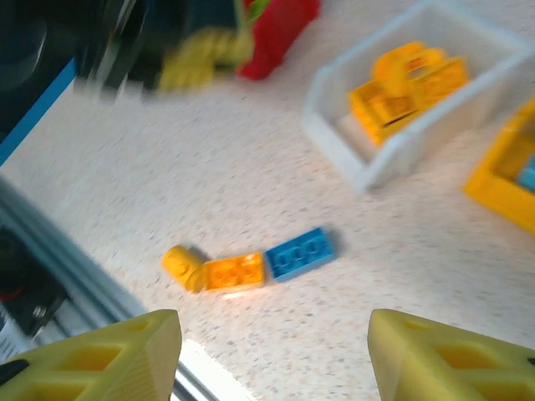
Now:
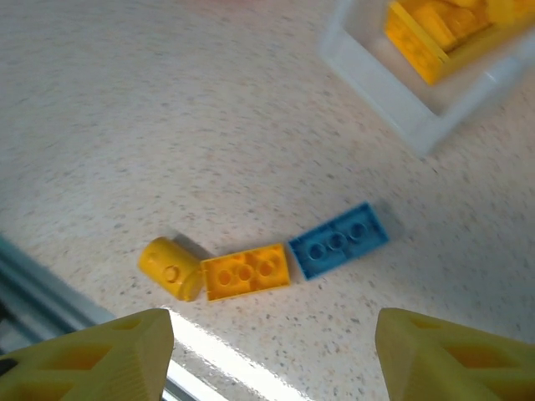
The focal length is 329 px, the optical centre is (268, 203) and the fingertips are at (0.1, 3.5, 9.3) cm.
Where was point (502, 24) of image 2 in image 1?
[421, 110]
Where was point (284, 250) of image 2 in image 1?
[262, 258]
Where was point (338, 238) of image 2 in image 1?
[298, 251]
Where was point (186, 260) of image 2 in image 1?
[194, 262]
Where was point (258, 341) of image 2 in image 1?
[238, 326]
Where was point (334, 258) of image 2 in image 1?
[295, 265]
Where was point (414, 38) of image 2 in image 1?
[366, 117]
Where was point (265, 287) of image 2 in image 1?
[246, 283]
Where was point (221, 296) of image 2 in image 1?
[215, 288]
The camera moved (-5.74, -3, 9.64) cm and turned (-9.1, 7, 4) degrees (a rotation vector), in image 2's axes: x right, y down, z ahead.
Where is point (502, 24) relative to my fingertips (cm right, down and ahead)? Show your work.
Same point in image 1: (421, 110)
Lens distortion: small
Corrected for the turn = (421, 110) rotated by (9.1, -7, -4) degrees = (373, 47)
Shift in x = 373 - 502 = -129 px
Pixels from centre = 373 - 268 = 105 px
Depth = (focal length * move right - pixels from centre * move ahead) / shift = (329 * (-5.74) - 105 * 9.64) / (-129) = (-1888.46 - 1012.2) / (-129) = -2900.66 / (-129) = 22.5 cm
Right of the camera ~ 16.2 cm
Down from the camera ~ -12.5 cm
Offset = (right, down, depth) - fingertips = (16.2, -12.5, 22.5) - (0.1, 3.5, 9.3) = (16.1, -16.0, 13.2) cm
Between the fingers? no
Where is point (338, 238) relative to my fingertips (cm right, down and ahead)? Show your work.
Same point in image 1: (298, 251)
Lens distortion: small
Corrected for the turn = (298, 251) rotated by (9.1, -7, -4) degrees = (259, 198)
Shift in x = 259 - 338 = -79 px
Pixels from centre = 259 - 268 = -9 px
Depth = (focal length * move right - pixels from centre * move ahead) / shift = (329 * (-5.74) - (-9) * 9.64) / (-79) = (-1888.46 - (-86.76)) / (-79) = -1801.7 / (-79) = 22.8 cm
Right of the camera = (x - centre x) * depth / focal length = (338 - 268) * 22.8 / 329 = 4.9 cm
Down from the camera = (y - centre y) * depth / focal length = (238 - 203) * 22.8 / 329 = 2.4 cm
Offset = (right, down, depth) - fingertips = (4.9, 2.4, 22.8) - (0.1, 3.5, 9.3) = (4.8, -1.1, 13.5) cm
Between the fingers? no
